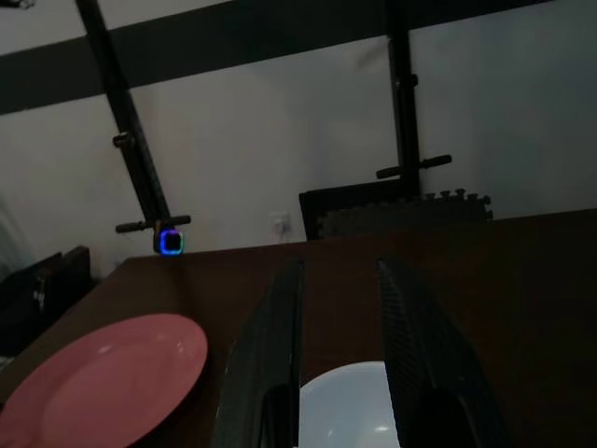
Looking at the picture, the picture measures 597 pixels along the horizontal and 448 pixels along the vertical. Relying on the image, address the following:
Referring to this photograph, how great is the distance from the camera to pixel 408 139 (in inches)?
44.41

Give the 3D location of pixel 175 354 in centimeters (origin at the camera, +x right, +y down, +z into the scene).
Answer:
(-14.7, 15.8, 43.6)

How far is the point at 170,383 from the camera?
1.296ft

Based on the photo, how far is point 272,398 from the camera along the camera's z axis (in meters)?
0.06

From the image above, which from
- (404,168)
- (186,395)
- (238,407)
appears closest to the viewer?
(238,407)

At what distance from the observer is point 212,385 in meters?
0.39

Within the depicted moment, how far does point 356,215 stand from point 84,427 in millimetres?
1014

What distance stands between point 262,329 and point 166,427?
345 millimetres

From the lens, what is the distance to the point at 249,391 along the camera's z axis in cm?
6.3

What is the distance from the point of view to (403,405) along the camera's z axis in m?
0.08

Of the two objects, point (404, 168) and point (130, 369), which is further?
point (404, 168)

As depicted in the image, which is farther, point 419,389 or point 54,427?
point 54,427

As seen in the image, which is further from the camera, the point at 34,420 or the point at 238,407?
the point at 34,420

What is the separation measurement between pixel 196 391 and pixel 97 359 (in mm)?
163

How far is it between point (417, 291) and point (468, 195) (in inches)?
47.67

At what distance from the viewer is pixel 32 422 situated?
37.9cm

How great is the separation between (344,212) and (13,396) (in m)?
1.02

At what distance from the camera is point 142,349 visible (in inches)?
18.20

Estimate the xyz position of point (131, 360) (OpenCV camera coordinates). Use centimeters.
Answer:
(-20.8, 17.2, 45.1)

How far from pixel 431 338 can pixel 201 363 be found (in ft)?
1.23

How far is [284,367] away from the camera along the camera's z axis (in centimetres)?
6.7

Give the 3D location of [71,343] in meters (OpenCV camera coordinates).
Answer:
(-0.294, 0.157, 0.471)

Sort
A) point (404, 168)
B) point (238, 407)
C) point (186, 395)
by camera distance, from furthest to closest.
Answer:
point (404, 168) → point (186, 395) → point (238, 407)
